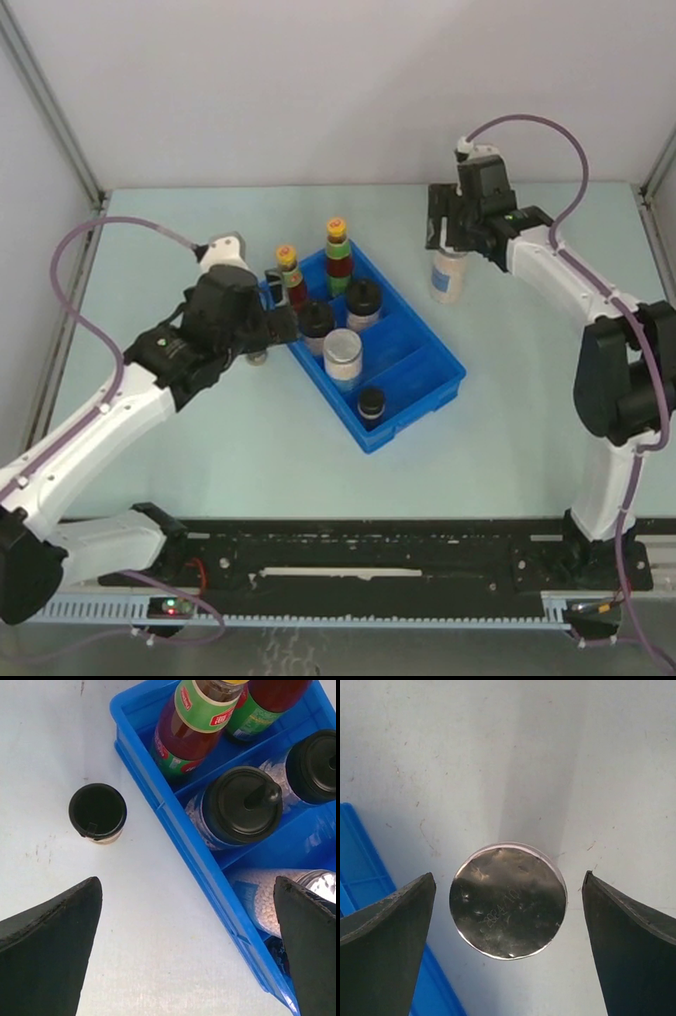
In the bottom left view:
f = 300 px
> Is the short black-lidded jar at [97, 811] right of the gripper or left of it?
left
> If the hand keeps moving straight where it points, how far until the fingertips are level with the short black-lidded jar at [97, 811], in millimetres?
approx. 78 millimetres
